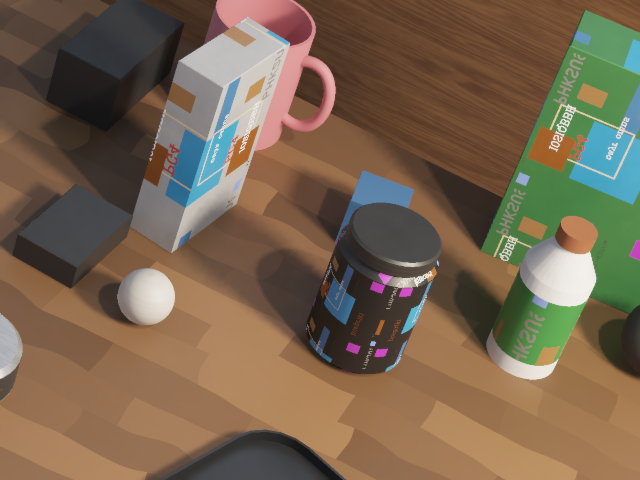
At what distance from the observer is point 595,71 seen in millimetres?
1647

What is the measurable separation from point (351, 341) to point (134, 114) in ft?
1.071

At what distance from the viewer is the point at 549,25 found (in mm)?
2103

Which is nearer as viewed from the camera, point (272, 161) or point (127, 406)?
point (127, 406)

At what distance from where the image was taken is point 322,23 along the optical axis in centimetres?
220.2

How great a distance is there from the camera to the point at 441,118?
220.6 centimetres

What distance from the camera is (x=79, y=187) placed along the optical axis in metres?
1.647

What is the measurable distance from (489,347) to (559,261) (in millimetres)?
108

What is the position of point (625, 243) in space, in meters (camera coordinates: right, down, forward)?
(0.252, 0.003, 1.727)

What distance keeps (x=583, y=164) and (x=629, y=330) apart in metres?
0.139

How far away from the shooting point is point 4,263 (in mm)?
1589

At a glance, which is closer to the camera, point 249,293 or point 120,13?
point 249,293

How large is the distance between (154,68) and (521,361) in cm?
41.0

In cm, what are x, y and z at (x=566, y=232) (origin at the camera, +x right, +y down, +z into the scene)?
(18.7, -0.6, 159.3)

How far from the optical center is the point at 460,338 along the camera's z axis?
5.497 ft

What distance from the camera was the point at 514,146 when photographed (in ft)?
7.183

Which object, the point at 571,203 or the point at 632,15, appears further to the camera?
the point at 632,15

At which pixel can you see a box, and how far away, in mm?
(72, 236), 1599 mm
